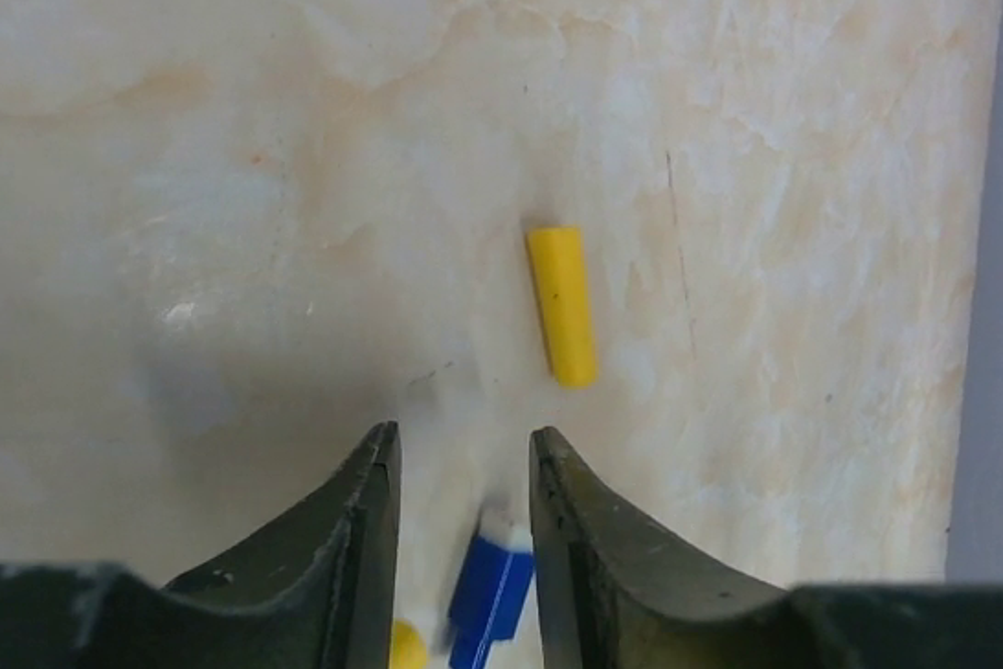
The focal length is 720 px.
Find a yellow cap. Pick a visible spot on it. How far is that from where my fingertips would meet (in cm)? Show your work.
Where the fingertips would meet: at (469, 446), depth ≈ 14.9 cm
Yellow cap: at (555, 247), depth ≈ 16.9 cm
Ahead = object depth − fingertip depth = 16.9 − 14.9 = 2.0 cm
Right of the fingertips ≈ 2.0 cm
Down from the fingertips ≈ -4.4 cm
Total distance = √(ahead² + right² + down²) = √(2.0² + 2.0² + (-4.4)²) = 5.2 cm
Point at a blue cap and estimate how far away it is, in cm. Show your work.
Position in the image: (495, 581)
Edge pixels: (455, 586), (522, 606)
Size in pixels = √((522 − 455)² + (606 − 586)²) = 70 px
Physical size ≈ 1.7 cm
Depth = focal length × physical size / size in pixels = 720 × 1.7 / 70 = 17.5 cm
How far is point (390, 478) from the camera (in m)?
0.125
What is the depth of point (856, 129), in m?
0.274
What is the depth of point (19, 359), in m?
0.111
